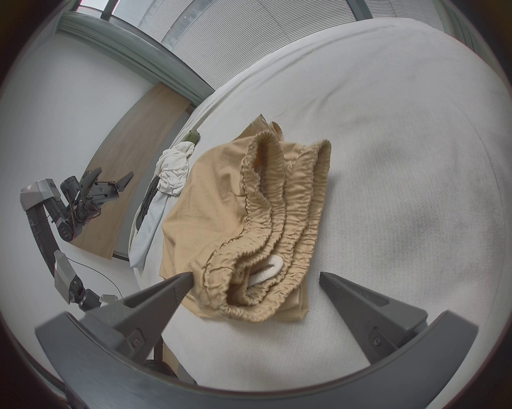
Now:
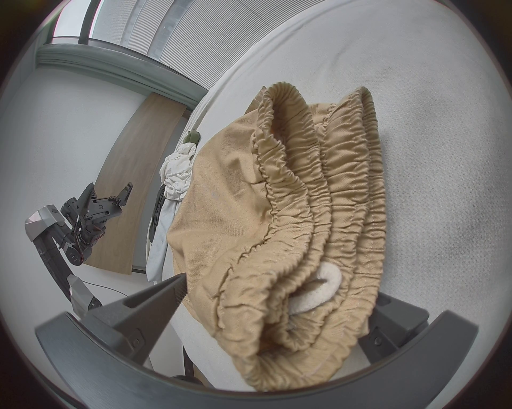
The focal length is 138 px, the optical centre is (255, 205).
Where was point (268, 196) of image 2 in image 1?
[246, 207]
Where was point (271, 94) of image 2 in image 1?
[258, 139]
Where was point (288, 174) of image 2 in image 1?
[259, 196]
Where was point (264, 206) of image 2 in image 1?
[243, 213]
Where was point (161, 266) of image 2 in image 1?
[145, 254]
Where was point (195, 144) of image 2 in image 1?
[194, 144]
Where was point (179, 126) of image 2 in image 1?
[180, 120]
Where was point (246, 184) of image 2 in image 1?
[233, 194]
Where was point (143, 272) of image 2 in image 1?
[124, 258]
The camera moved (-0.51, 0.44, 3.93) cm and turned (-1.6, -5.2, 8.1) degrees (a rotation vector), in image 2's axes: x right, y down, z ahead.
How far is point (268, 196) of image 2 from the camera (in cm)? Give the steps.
Same point in image 1: (246, 207)
Lens distortion: small
Corrected for the turn = (246, 207) rotated by (1.6, 5.2, -8.1) degrees = (259, 204)
Disparity in x = 259 - 268 = -9 px, too small to triangulate
Estimated depth ~ 9.0 cm
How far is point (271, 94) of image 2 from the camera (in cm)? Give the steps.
Same point in image 1: (258, 139)
Lens distortion: too large to triangulate
Estimated depth ~ 6.2 cm
